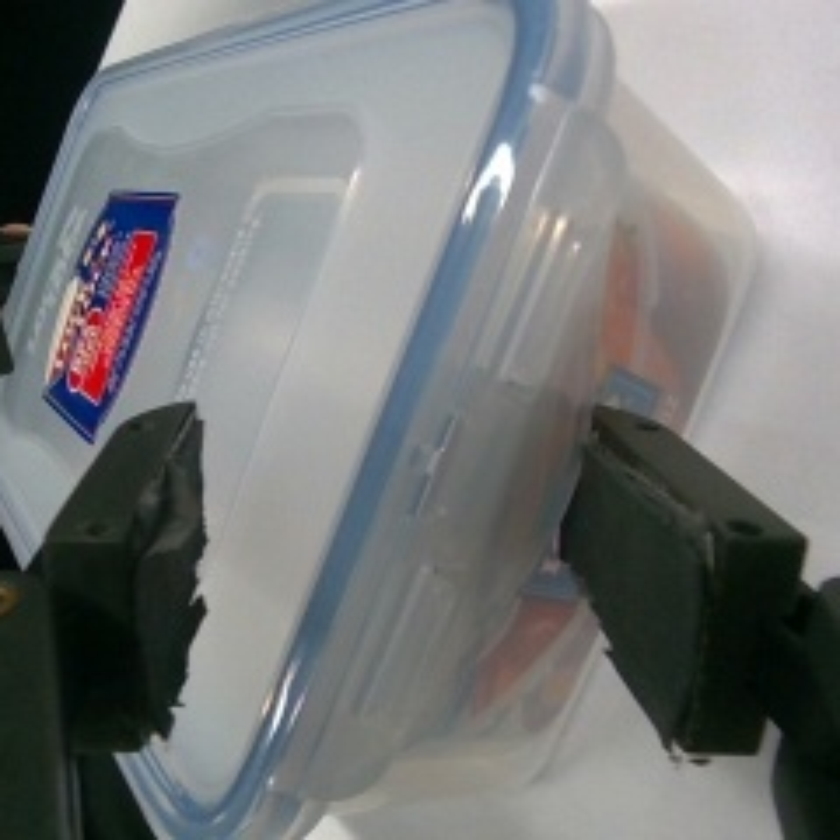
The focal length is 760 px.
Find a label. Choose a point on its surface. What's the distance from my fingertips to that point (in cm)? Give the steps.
Where the fingertips would meet: pixel (381, 463), depth ~ 11.2 cm
Label: pixel (106, 316), depth ~ 16.0 cm
Ahead = object depth - fingertip depth = 16.0 - 11.2 = 4.8 cm
Right of the fingertips ~ -5.4 cm
Down from the fingertips ~ -2.8 cm
Straight-line distance = sqrt(ahead**2 + right**2 + down**2) = sqrt(4.8**2 + (-5.4)**2 + (-2.8)**2) = 7.7 cm
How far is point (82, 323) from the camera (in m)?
0.171
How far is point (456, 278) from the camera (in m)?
0.084
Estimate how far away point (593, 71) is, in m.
0.084
